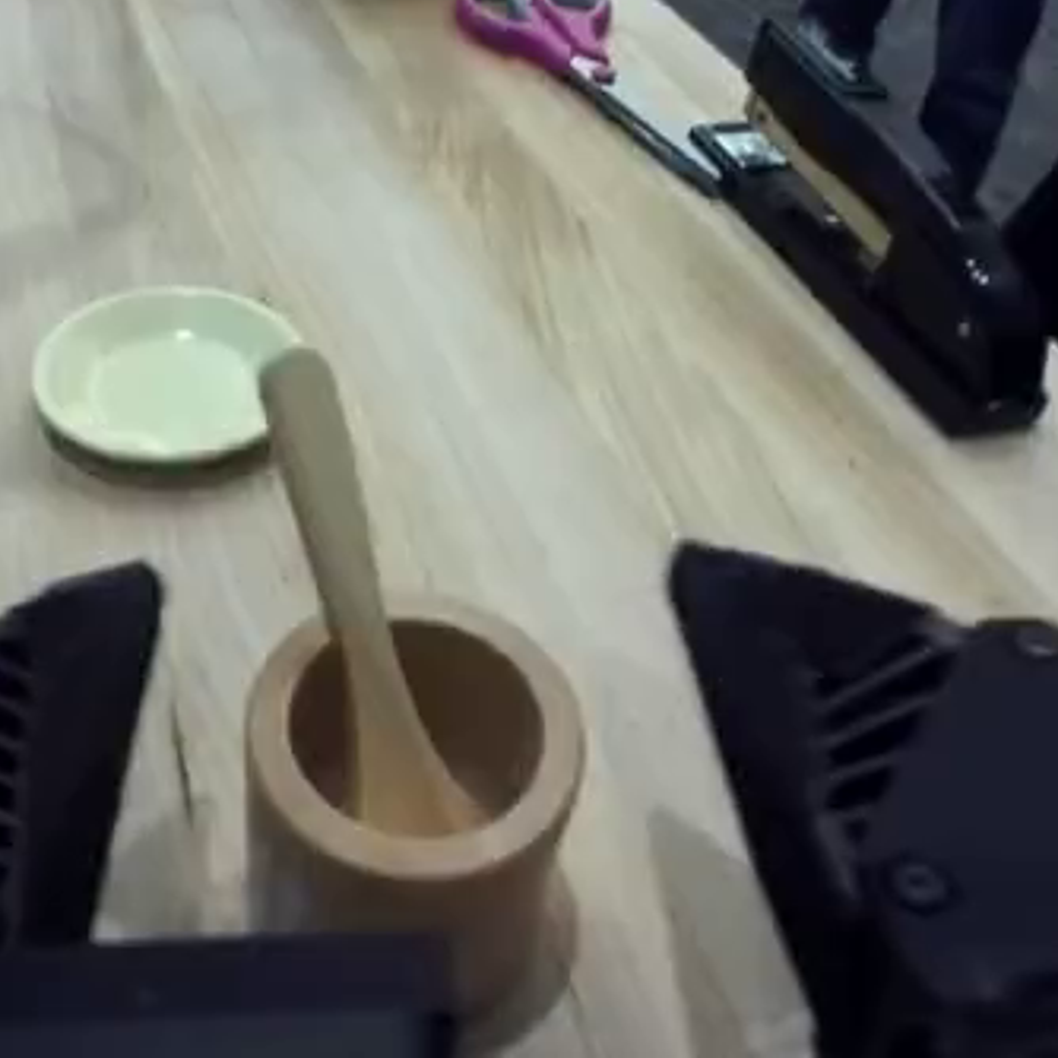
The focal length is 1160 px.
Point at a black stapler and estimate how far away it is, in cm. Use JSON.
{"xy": [841, 188], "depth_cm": 40.1}
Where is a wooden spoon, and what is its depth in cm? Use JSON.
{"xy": [410, 799], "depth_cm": 21.0}
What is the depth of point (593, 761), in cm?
26.1
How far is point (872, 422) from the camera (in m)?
0.358
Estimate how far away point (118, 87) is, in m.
0.485
